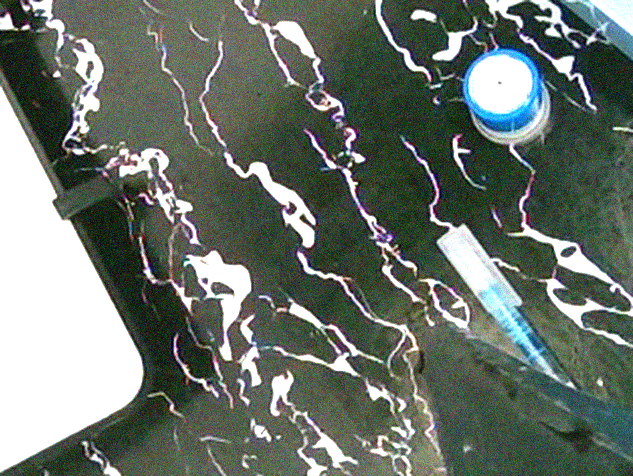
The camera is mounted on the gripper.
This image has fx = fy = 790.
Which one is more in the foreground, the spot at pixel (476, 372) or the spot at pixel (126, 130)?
spot at pixel (476, 372)

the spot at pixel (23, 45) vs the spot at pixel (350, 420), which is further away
spot at pixel (23, 45)

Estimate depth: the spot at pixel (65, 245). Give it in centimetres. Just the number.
40.1

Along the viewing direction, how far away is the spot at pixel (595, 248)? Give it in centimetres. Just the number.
36.0

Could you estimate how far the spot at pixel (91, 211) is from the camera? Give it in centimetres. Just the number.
43.8

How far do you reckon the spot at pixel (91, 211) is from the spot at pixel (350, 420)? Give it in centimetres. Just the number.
18.4

